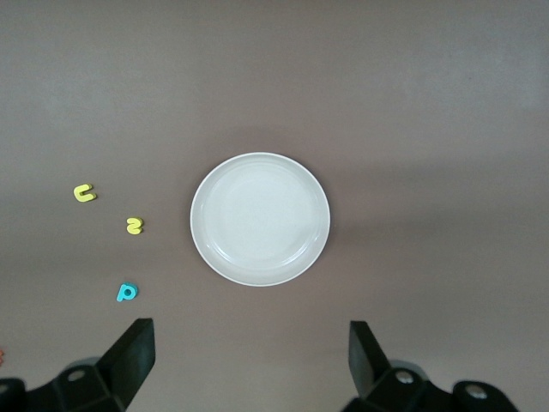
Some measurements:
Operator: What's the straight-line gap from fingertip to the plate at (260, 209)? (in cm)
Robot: 32.9 centimeters.
